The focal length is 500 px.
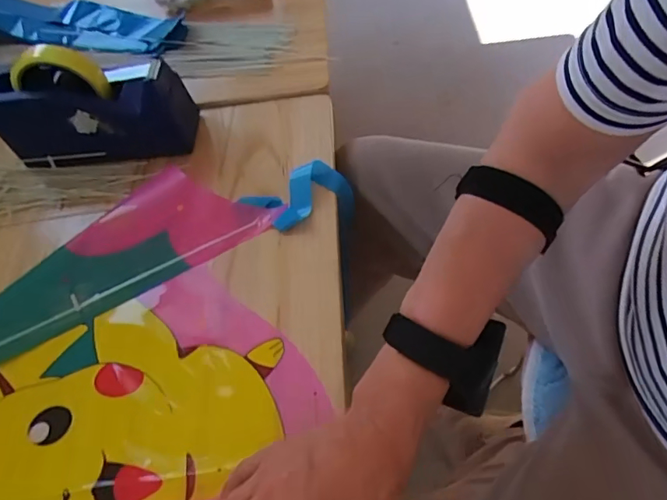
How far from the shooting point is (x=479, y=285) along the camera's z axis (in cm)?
31.3

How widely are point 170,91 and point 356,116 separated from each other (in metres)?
0.836

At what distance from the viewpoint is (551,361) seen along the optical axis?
1.546 ft

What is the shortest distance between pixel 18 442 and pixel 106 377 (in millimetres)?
83

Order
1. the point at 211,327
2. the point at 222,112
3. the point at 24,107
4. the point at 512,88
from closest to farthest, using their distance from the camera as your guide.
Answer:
the point at 211,327 < the point at 24,107 < the point at 222,112 < the point at 512,88

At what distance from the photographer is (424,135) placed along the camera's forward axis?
1435 millimetres

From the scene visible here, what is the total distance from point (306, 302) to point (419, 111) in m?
1.046

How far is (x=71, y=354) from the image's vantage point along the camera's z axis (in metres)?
0.474

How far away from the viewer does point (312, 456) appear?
0.312 m

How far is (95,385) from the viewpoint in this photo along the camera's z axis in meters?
0.455

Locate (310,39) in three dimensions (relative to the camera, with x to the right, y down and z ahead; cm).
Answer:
(-2.9, -28.0, 66.0)

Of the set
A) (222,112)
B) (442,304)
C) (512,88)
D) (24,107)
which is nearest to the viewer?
(442,304)

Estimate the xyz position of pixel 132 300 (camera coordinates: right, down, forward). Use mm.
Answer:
(-194, 48, 494)

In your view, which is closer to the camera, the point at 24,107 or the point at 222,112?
the point at 24,107

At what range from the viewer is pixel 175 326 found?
1.546 feet

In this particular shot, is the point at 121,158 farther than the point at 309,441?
Yes

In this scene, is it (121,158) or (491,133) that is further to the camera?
(491,133)

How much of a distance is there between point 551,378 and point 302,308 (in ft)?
0.802

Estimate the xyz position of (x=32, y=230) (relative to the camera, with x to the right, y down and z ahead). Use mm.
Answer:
(-328, -22, 560)

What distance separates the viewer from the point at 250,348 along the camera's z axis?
0.451m

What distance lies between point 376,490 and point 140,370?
253mm

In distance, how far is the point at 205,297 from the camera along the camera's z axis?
0.482m

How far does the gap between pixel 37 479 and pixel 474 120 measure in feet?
4.407
